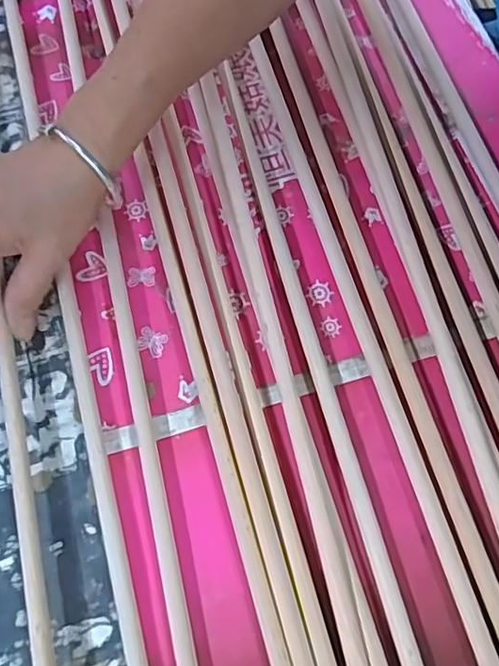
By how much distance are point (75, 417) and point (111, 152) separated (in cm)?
15.9

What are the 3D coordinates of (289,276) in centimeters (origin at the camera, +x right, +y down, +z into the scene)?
(2.5, -4.1, 37.8)

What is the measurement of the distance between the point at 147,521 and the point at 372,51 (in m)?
0.365

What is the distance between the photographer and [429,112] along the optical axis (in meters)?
0.411

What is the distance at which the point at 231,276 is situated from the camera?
0.380 m

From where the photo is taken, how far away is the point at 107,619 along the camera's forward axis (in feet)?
1.069

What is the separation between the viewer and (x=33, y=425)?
0.352 m

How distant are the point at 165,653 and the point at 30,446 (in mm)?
131

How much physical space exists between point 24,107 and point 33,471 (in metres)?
0.259

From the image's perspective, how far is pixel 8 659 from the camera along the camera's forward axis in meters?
0.321

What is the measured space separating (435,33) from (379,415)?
0.298m

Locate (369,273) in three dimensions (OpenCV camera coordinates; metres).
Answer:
(0.077, -0.043, 0.380)

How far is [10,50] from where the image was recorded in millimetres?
422

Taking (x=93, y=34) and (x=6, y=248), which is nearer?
(x=6, y=248)

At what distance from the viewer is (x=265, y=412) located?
0.356 m

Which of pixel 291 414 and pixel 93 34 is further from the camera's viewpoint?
pixel 93 34

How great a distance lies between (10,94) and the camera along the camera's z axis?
16.24 inches

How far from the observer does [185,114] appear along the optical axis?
406 millimetres

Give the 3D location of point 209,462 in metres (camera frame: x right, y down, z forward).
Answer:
(-0.025, 0.070, 0.350)

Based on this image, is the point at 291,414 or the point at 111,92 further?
the point at 291,414

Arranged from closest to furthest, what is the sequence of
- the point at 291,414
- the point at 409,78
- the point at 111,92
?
1. the point at 111,92
2. the point at 291,414
3. the point at 409,78

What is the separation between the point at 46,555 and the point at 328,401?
0.179 metres

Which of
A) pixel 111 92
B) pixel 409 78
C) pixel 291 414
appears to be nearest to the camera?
pixel 111 92
